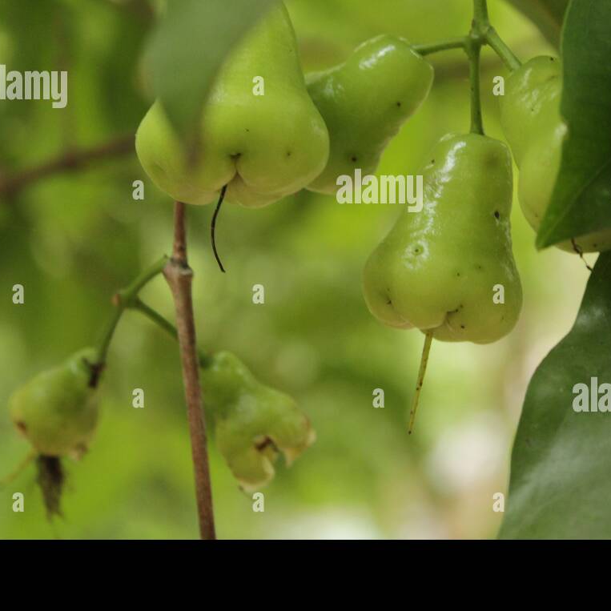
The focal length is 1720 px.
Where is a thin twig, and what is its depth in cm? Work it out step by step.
Location: (191, 371)
Edges: (175, 202), (207, 536)
Size in the image = √((207 - 175)² + (536 - 202)²) = 336 px
True size ≈ 8.0 cm
Depth = focal length × true size / size in the image = 1720 × 8.0 / 336 = 41.0 cm
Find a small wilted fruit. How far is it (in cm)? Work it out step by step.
Location: (251, 420)
Edges: (211, 357), (287, 464)
Size in the image = √((287 - 211)² + (464 - 357)²) = 131 px
True size ≈ 3.6 cm
Depth = focal length × true size / size in the image = 1720 × 3.6 / 131 = 47.3 cm
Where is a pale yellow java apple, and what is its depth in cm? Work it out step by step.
Location: (244, 126)
Edges: (178, 199), (300, 68)
Size in the image = √((300 - 178)² + (199 - 68)²) = 179 px
True size ≈ 3.9 cm
Depth = focal length × true size / size in the image = 1720 × 3.9 / 179 = 37.5 cm
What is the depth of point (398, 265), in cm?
38.9
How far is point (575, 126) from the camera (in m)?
0.34
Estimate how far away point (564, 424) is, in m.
0.38
